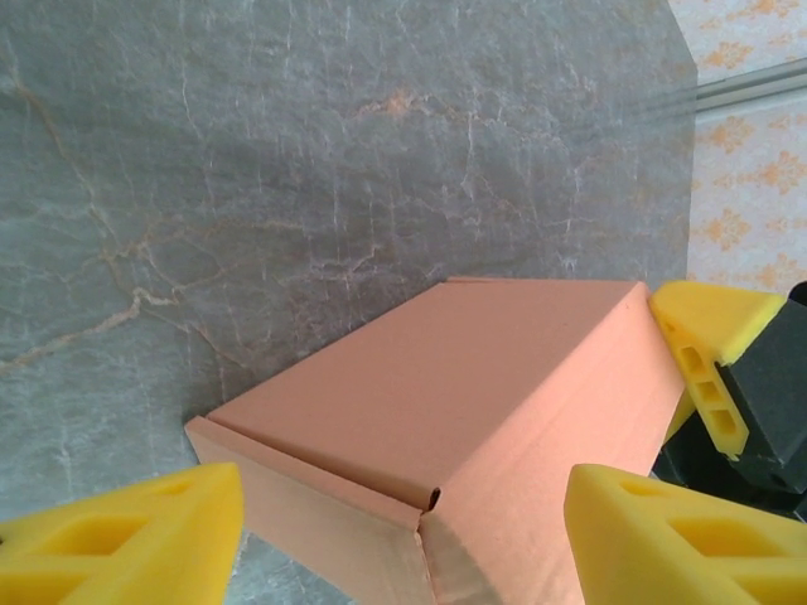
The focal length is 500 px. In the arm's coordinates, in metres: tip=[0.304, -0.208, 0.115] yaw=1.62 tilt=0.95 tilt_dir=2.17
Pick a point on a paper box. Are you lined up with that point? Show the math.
Paper box: at (405, 459)
Spot straight below the gripper: (164, 410)
Error right in the image: about 0.016 m
Error up in the image: about -0.001 m
Image right, in the arm's axes = (cos(yaw), sin(yaw)) = (cos(1.62), sin(1.62)) = (-0.049, 0.999)
Image up, in the arm's axes = (-sin(yaw), cos(yaw)) = (-0.999, -0.049)
Move = error right * image right + error up * image up = 0.016 * (-0.049, 0.999) + (-0.001) * (-0.999, -0.049) = (0.000, 0.016) m
Goal = tip + move = (0.304, -0.208) + (0.000, 0.016) = (0.304, -0.192) m
Distance to move = sqrt(0.000^2 + 0.016^2) = 0.016 m
Lined up (within 0.02 m)? 0.016 < 0.02, so yes
